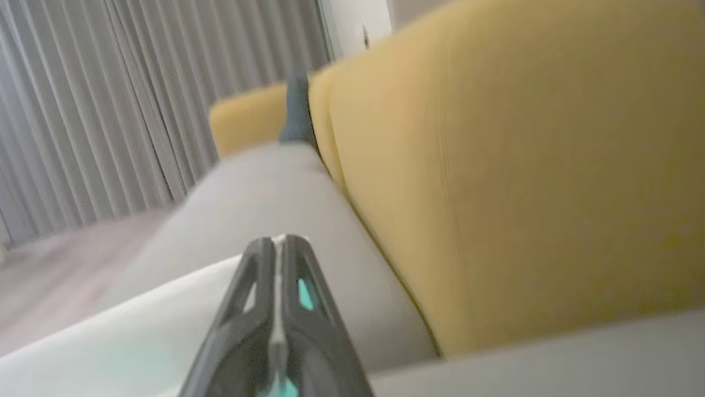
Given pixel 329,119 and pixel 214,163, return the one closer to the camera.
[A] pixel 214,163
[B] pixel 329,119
B
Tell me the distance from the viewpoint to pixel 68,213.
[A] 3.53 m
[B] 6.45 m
A
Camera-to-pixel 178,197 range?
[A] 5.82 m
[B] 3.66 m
B
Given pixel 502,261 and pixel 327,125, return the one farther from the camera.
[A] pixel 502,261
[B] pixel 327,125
B
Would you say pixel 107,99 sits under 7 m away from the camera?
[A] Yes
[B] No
A
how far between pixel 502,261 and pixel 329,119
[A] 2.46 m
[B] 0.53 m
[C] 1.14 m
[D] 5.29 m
C
